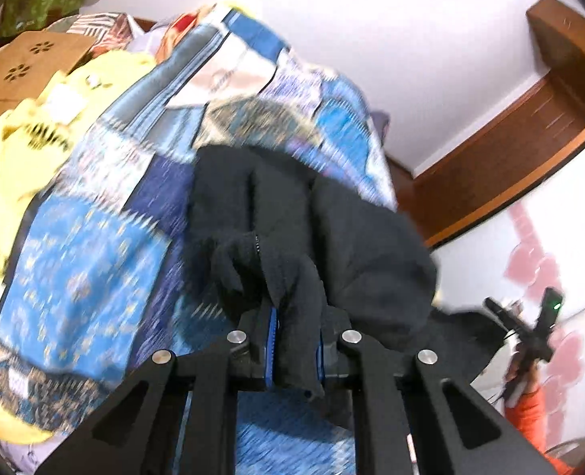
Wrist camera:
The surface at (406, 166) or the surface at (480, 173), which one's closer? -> The surface at (480, 173).
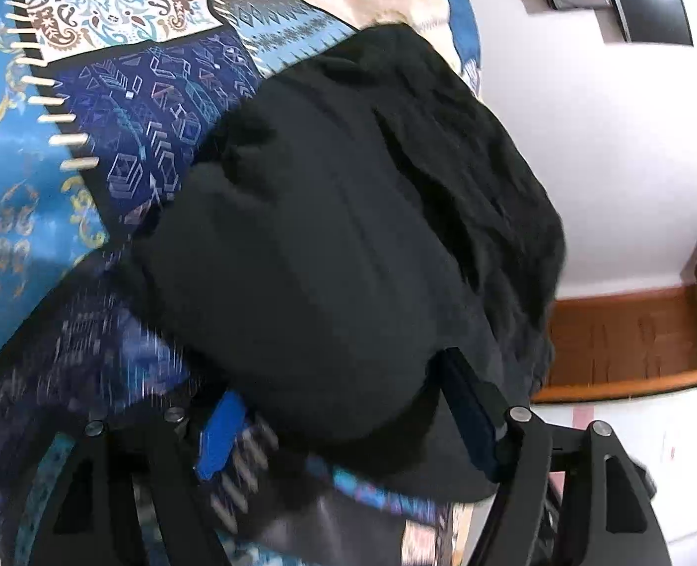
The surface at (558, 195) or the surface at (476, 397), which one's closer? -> The surface at (476, 397).
